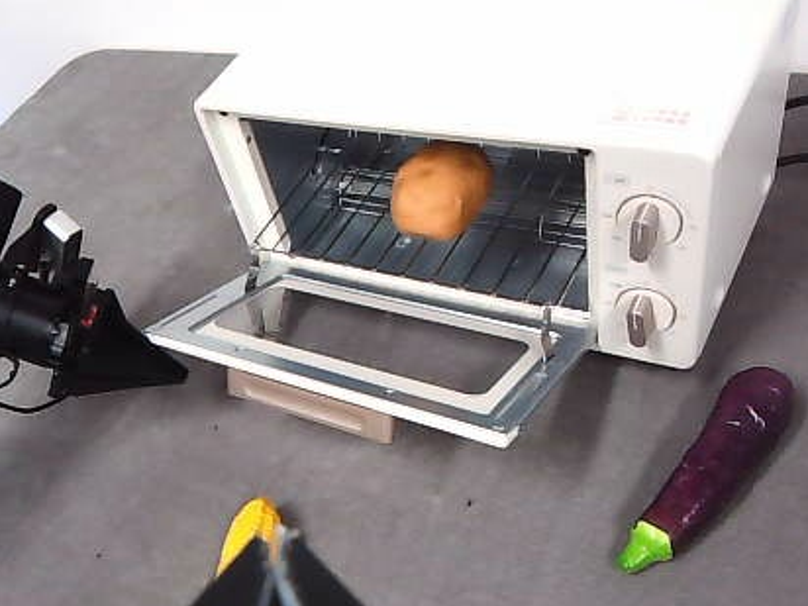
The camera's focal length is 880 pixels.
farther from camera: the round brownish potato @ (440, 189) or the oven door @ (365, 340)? Looks like the oven door.
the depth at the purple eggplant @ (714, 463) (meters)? Its depth is about 0.540 m.
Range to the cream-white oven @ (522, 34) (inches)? About 23.1 in from the camera.
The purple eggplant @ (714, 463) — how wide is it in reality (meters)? Somewhere near 0.038 m.
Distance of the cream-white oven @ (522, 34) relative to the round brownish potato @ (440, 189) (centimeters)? Around 11.2 cm, point to point.
